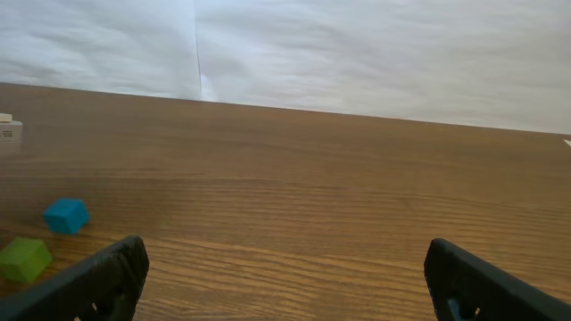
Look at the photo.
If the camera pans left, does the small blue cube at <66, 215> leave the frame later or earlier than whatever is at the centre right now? later
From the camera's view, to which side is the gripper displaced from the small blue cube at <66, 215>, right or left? right
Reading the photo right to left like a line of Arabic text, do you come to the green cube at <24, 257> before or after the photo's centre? after
